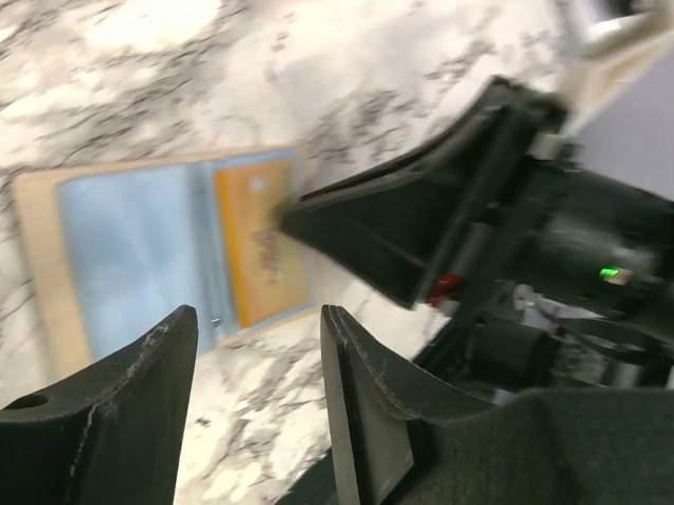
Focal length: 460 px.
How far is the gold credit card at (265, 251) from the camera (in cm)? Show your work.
True size: about 8.7 cm
Edges: (253, 164), (274, 315)
Size in pixels = sqrt((274 - 253)^2 + (315 - 164)^2) = 152 px
Depth = focal length * true size / size in pixels = 460 * 8.7 / 152 = 26.3 cm
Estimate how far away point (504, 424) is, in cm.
3.9
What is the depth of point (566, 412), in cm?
3.3
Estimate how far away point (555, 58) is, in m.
0.476
